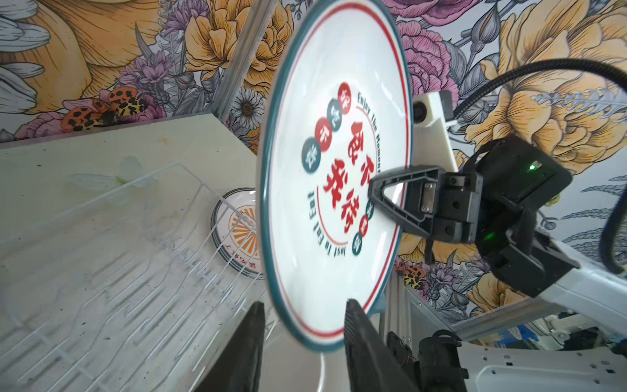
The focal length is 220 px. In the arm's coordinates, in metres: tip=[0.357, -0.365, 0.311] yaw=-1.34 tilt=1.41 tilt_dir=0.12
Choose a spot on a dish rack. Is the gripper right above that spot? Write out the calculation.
Dish rack: pixel (125, 297)
Spot straight below the gripper: (290, 326)
Gap right in the image ~ -0.099 m
Gap up in the image ~ 0.111 m
Image right, in the arm's axes = (cos(yaw), sin(yaw)) = (cos(-1.34), sin(-1.34)) = (0.229, -0.973)
Image up, in the arm's axes = (-sin(yaw), cos(yaw)) = (0.973, 0.229)
Move = gap right * image right + gap up * image up = -0.099 * (0.229, -0.973) + 0.111 * (0.973, 0.229) = (0.085, 0.122) m
New position = tip + move = (0.357, -0.365) + (0.085, 0.122) = (0.442, -0.243) m
Distance to move = sqrt(0.085**2 + 0.122**2) = 0.149 m
Lined up (within 0.02 m)? 0.149 >= 0.02, so no
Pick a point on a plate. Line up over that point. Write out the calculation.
Plate: pixel (240, 247)
Spot straight below the gripper: (290, 326)
Gap right in the image ~ 0.028 m, after correcting for the viewing angle (in raw pixels, the point is left of the landing spot)
Gap up in the image ~ 0.225 m
Image right, in the arm's axes = (cos(yaw), sin(yaw)) = (cos(-1.34), sin(-1.34)) = (0.229, -0.973)
Image up, in the arm's axes = (-sin(yaw), cos(yaw)) = (0.973, 0.229)
Move = gap right * image right + gap up * image up = 0.028 * (0.229, -0.973) + 0.225 * (0.973, 0.229) = (0.225, 0.024) m
New position = tip + move = (0.357, -0.365) + (0.225, 0.024) = (0.582, -0.341) m
Distance to move = sqrt(0.225**2 + 0.024**2) = 0.226 m
Already lined up (within 0.02 m)? 0.226 >= 0.02, so no
